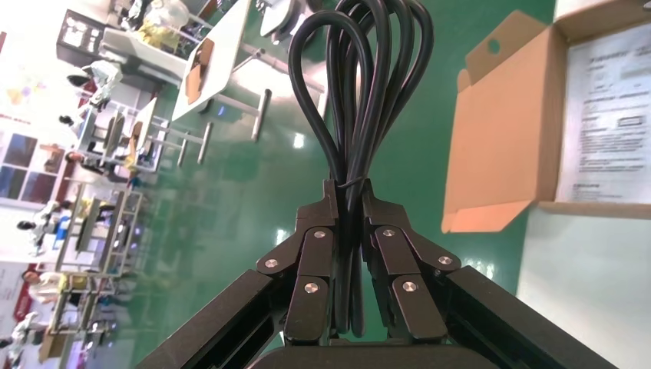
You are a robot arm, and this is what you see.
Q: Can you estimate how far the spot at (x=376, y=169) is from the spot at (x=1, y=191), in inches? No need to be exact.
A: Approximately 202 in
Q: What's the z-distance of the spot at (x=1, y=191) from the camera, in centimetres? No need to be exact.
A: Approximately 428 cm
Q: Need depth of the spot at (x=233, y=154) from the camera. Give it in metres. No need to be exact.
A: Approximately 3.00 m
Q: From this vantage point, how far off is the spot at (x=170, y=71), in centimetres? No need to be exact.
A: Approximately 406 cm
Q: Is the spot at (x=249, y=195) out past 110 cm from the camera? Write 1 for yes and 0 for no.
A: 1
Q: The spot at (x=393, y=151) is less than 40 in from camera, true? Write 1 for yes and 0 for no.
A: 0
